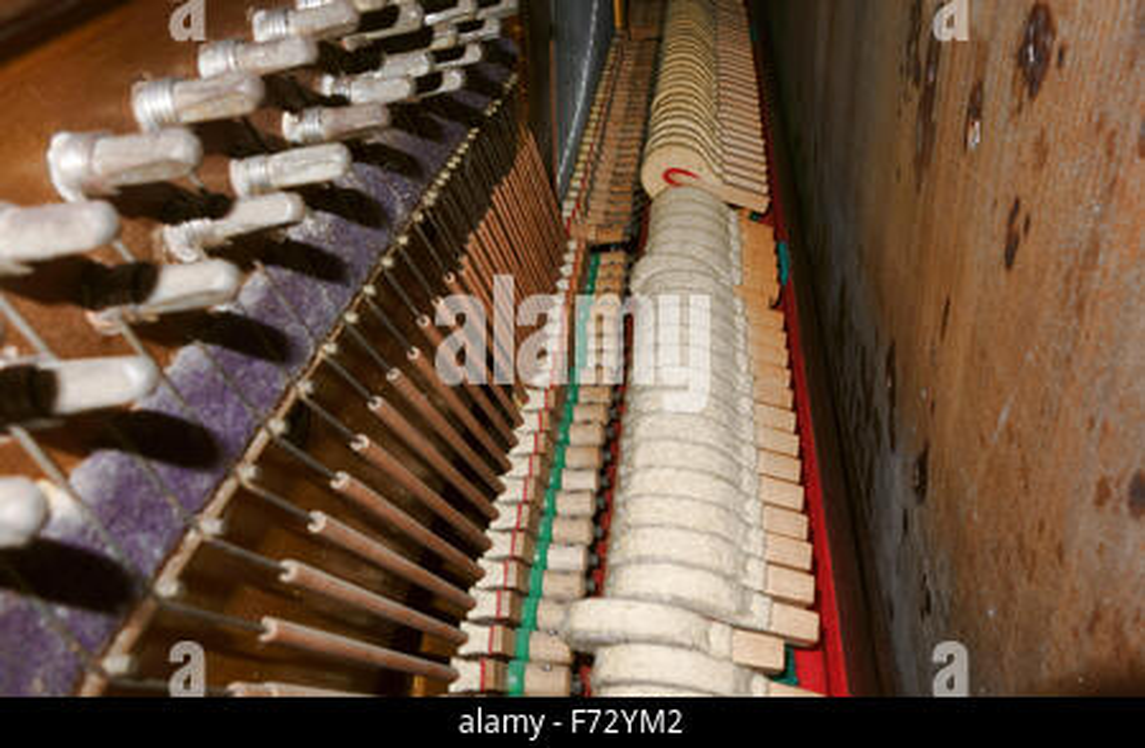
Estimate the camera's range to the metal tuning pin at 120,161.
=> 15.1 centimeters
